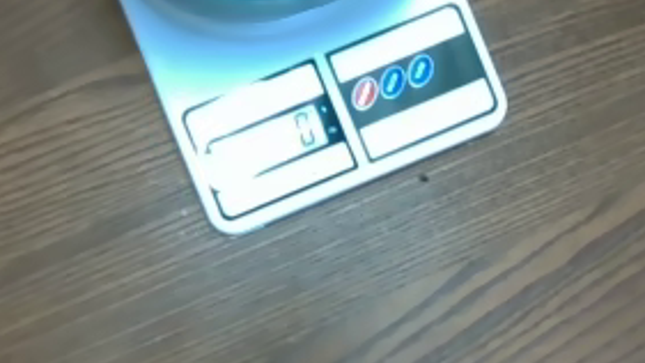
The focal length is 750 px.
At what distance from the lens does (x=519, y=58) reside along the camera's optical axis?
0.38 m

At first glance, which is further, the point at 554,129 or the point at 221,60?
the point at 554,129

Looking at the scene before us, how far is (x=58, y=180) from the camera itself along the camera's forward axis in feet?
1.18

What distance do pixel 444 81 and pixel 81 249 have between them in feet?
0.63

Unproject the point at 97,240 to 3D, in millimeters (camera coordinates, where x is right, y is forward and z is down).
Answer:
(-109, 356, 28)

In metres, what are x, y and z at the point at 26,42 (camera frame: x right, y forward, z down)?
(-0.149, 0.369, -0.069)

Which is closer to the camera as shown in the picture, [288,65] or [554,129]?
[288,65]

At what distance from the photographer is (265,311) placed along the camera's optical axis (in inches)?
13.94

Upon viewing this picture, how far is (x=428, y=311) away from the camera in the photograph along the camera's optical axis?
0.36 metres

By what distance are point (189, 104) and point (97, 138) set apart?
0.176 ft

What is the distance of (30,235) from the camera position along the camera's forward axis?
354 millimetres

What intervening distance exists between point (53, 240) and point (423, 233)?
179 mm

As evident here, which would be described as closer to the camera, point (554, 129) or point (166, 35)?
point (166, 35)

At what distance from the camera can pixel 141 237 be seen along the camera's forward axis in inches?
14.05

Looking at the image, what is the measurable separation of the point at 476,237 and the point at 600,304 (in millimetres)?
67

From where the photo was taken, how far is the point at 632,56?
383mm

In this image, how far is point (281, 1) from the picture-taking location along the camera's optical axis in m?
0.28

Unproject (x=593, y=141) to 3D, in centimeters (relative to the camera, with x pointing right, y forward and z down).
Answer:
(13.3, 37.5, -1.9)

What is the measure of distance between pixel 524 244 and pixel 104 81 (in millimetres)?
221

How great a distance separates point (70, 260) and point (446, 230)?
0.18 meters

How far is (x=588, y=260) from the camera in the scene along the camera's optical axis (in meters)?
0.36
